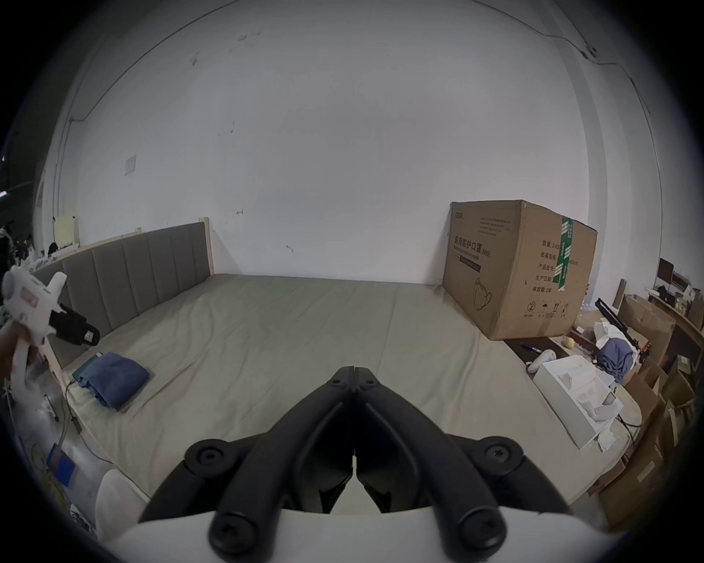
Quick one: depth of the surface at <240, 123>, in inches?
36.7 inches

How long would a straight line from the surface at <464, 417> to the surface at <454, 172> be, in inches?
46.0 inches

Which one's nearer, the surface at <435, 283> or the surface at <464, 417>?
the surface at <464, 417>

What depth would a depth sensor at the camera report for the surface at <454, 172>, in inches?
39.0 inches

depth from camera for the surface at <523, 183>
(in inches)
36.8 inches

Find out if the surface at <205, 421> is farther than 7 inches from the camera
Return a boolean.
true

What is the depth value of the surface at <288, 350>, in inches?
21.9 inches

